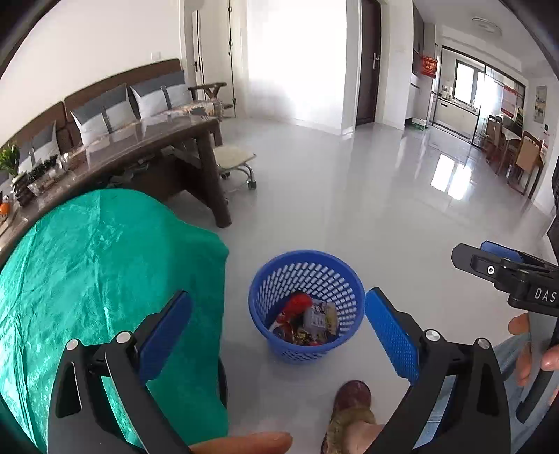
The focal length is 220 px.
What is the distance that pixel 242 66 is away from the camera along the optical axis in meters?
2.187

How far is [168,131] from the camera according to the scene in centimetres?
60.6

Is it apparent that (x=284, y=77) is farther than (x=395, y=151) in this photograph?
Yes

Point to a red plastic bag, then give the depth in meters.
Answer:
(297, 304), 0.577 meters

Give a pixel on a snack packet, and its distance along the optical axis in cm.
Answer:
(330,314), 54.9 cm

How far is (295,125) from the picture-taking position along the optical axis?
7.579ft

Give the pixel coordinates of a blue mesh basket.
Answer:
(304, 265)

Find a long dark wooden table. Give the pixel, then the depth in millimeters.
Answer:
(157, 140), 547 millimeters

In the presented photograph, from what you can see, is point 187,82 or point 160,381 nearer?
point 160,381

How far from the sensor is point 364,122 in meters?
2.571

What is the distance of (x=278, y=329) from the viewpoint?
1.779 ft

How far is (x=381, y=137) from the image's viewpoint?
7.055 ft

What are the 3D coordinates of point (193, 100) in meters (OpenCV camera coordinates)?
(-0.890, -1.386, 1.778)

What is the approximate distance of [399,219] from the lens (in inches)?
40.41

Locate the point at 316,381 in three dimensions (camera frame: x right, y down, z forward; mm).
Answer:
(103, 412, 494)

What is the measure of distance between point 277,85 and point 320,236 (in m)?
2.192

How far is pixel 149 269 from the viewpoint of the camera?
215 mm

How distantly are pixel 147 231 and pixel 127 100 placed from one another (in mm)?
2007

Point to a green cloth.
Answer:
[87, 262]

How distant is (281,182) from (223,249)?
0.985m

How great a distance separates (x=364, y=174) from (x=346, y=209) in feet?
1.659

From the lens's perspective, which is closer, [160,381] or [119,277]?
[160,381]
